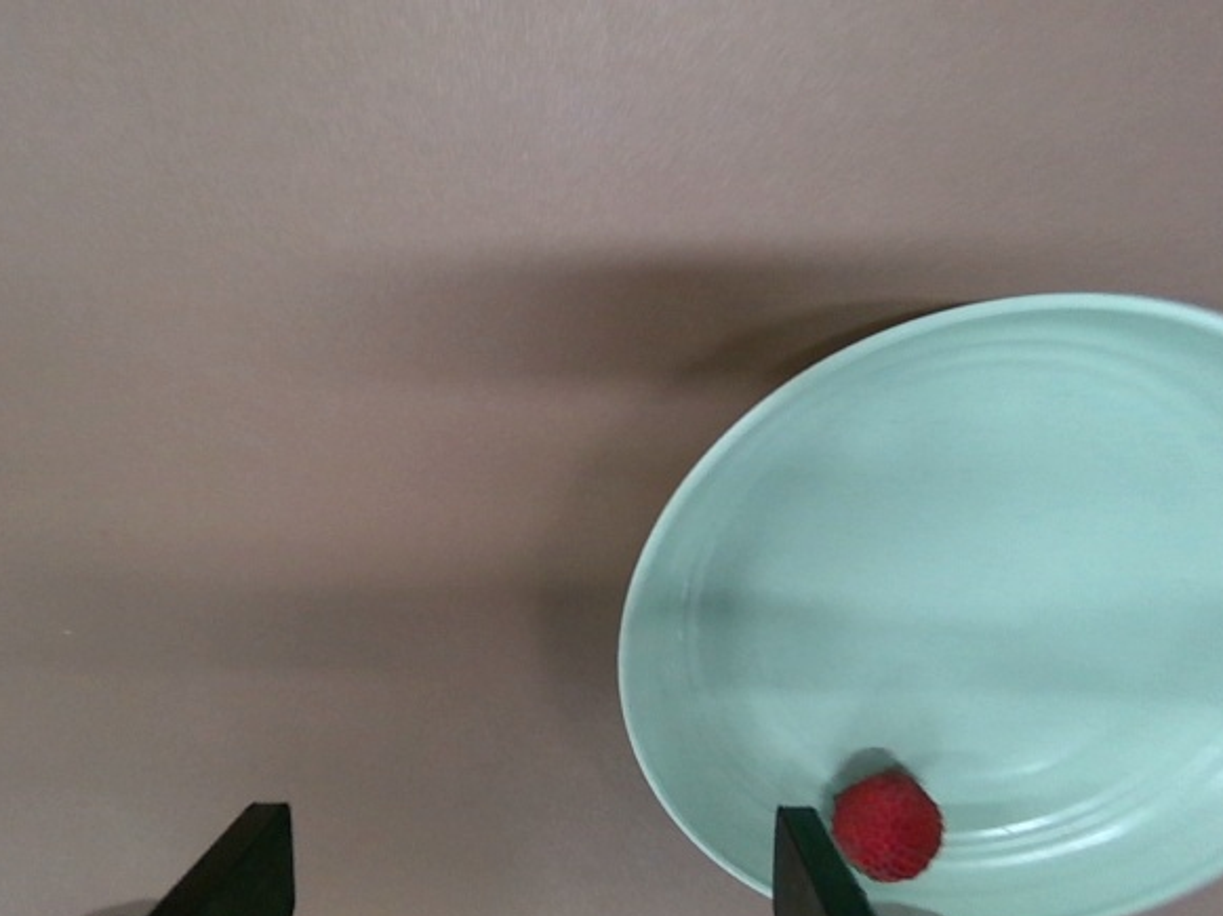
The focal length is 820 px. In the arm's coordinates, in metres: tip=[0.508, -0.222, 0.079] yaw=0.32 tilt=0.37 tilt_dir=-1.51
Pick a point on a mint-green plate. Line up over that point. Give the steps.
Mint-green plate: pixel (963, 556)
Going straight down, the gripper lands at: (580, 596)
Gap right in the image ≈ 0.106 m
Gap up in the image ≈ 0.019 m
Image right, in the arm's axes = (cos(yaw), sin(yaw)) = (cos(0.32), sin(0.32)) = (0.949, 0.315)
Image up, in the arm's axes = (-sin(yaw), cos(yaw)) = (-0.315, 0.949)
Move = gap right × image right + gap up × image up = 0.106 × (0.949, 0.315) + 0.019 × (-0.315, 0.949) = (0.095, 0.051) m
New position = tip + move = (0.508, -0.222) + (0.095, 0.051) = (0.603, -0.171) m
Distance to move = √(0.095² + 0.051²) = 0.108 m
Lined up already (within 0.02 m)? 0.108 ≥ 0.02, so no
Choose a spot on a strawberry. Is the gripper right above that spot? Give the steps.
Strawberry: pixel (887, 820)
Going straight down, the gripper lands at: (580, 596)
Gap right in the image ≈ 0.092 m
Gap up in the image ≈ -0.058 m
Image right, in the arm's axes = (cos(yaw), sin(yaw)) = (cos(0.32), sin(0.32)) = (0.949, 0.315)
Image up, in the arm's axes = (-sin(yaw), cos(yaw)) = (-0.315, 0.949)
Move = gap right × image right + gap up × image up = 0.092 × (0.949, 0.315) + (-0.058) × (-0.315, 0.949) = (0.106, -0.026) m
New position = tip + move = (0.508, -0.222) + (0.106, -0.026) = (0.614, -0.248) m
Distance to move = √(0.106² + (-0.026)²) = 0.109 m
Lined up (within 0.02 m)? 0.109 ≥ 0.02, so no
